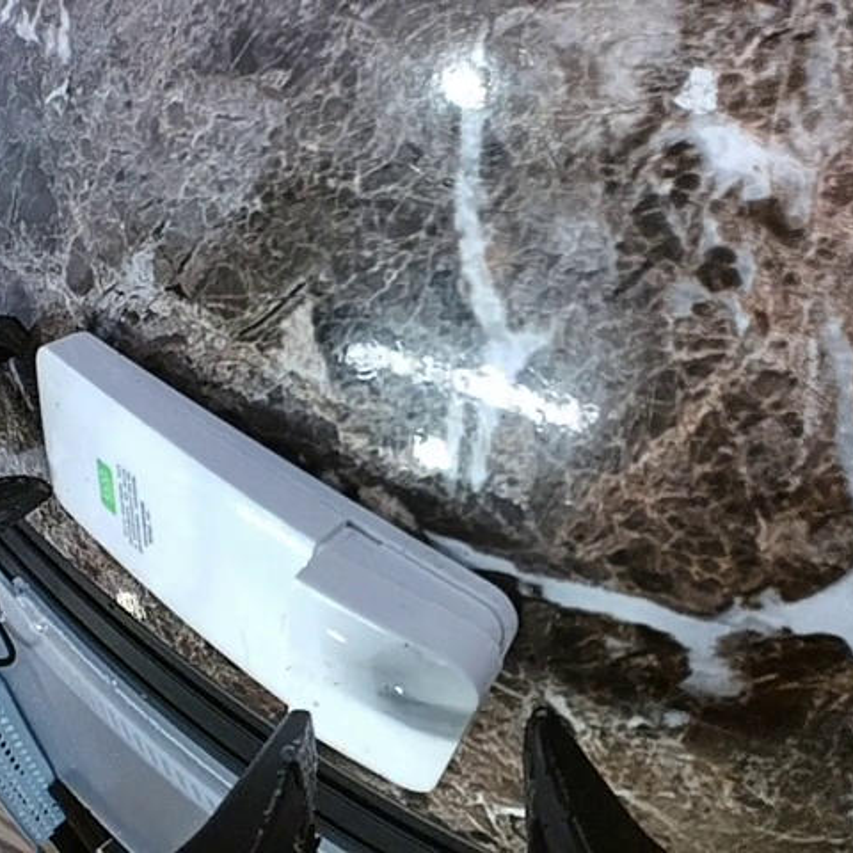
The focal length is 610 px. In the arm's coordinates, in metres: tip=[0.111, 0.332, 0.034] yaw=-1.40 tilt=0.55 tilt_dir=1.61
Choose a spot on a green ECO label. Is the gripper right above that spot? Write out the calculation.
Green ECO label: pixel (103, 470)
Going straight down, the gripper lands at: (432, 720)
Offset right in the picture ≈ -0.093 m
Offset up in the picture ≈ 0.025 m
Picture right, in the arm's axes = (cos(yaw), sin(yaw)) = (cos(-1.40), sin(-1.40)) = (0.170, -0.985)
Picture up, in the arm's axes = (-sin(yaw), cos(yaw)) = (0.985, 0.170)
Move = offset right · picture right + offset up · picture up = -0.093 · (0.170, -0.985) + 0.025 · (0.985, 0.170) = (0.009, 0.096) m
Target = tip + move = (0.111, 0.332) + (0.009, 0.096) = (0.120, 0.428) m
Length of the move = √(0.009² + 0.096²) = 0.096 m
Lined up (within 0.02 m)? 0.096 ≥ 0.02, so no
